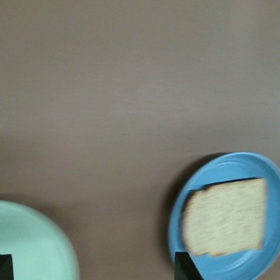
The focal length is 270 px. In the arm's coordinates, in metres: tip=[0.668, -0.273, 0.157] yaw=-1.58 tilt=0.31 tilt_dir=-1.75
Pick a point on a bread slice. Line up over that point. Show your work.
Bread slice: pixel (226, 216)
Where the gripper would land: (61, 191)
Error right in the picture ≈ 0.226 m
Error up in the picture ≈ -0.057 m
Picture right, in the arm's axes = (cos(yaw), sin(yaw)) = (cos(-1.58), sin(-1.58)) = (-0.009, -1.000)
Picture up, in the arm's axes = (-sin(yaw), cos(yaw)) = (1.000, -0.009)
Move = error right × picture right + error up × picture up = 0.226 × (-0.009, -1.000) + (-0.057) × (1.000, -0.009) = (-0.059, -0.225) m
Target = tip + move = (0.668, -0.273) + (-0.059, -0.225) = (0.609, -0.498) m
Length of the move = √((-0.059)² + (-0.225)²) = 0.233 m
Lined up before the move (within 0.02 m)? 0.233 ≥ 0.02, so no
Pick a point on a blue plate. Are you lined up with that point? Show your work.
Blue plate: pixel (279, 196)
Where the gripper would land: (61, 191)
Error right in the picture ≈ 0.315 m
Error up in the picture ≈ -0.035 m
Picture right, in the arm's axes = (cos(yaw), sin(yaw)) = (cos(-1.58), sin(-1.58)) = (-0.009, -1.000)
Picture up, in the arm's axes = (-sin(yaw), cos(yaw)) = (1.000, -0.009)
Move = error right × picture right + error up × picture up = 0.315 × (-0.009, -1.000) + (-0.035) × (1.000, -0.009) = (-0.038, -0.315) m
Target = tip + move = (0.668, -0.273) + (-0.038, -0.315) = (0.630, -0.588) m
Length of the move = √((-0.038)² + (-0.315)²) = 0.317 m
Lined up (within 0.02 m)? 0.317 ≥ 0.02, so no
